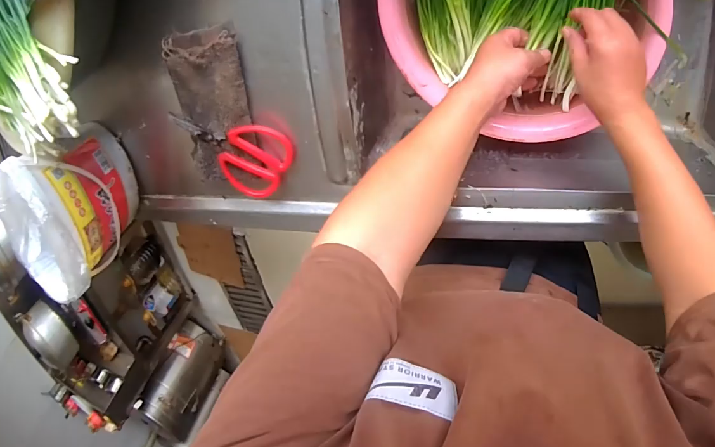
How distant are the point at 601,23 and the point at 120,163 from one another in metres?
0.654

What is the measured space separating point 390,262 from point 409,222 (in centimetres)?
3.9

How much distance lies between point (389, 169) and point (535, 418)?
0.748 feet

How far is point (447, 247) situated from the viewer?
589mm

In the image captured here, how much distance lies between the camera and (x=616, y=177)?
1.285ft

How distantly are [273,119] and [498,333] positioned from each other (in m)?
0.328

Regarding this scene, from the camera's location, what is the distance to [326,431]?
19.7cm

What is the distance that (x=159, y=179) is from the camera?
0.619m

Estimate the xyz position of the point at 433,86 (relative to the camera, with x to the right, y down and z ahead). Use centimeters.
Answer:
(8.9, -16.6, 44.9)

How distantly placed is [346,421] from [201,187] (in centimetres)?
51.8

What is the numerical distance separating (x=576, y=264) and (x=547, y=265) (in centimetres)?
7.4

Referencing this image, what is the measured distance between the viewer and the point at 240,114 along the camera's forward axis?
424mm

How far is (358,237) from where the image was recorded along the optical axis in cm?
31.3

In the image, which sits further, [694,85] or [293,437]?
[694,85]

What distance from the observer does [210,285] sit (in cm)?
202.4

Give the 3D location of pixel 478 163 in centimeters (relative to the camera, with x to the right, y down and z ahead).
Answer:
(15.2, -7.6, 47.7)

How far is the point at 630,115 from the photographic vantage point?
0.971 ft

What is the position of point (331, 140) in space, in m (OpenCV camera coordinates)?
(-0.030, -0.090, 0.427)

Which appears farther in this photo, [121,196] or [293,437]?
[121,196]

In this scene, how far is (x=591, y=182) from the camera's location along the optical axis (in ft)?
1.287
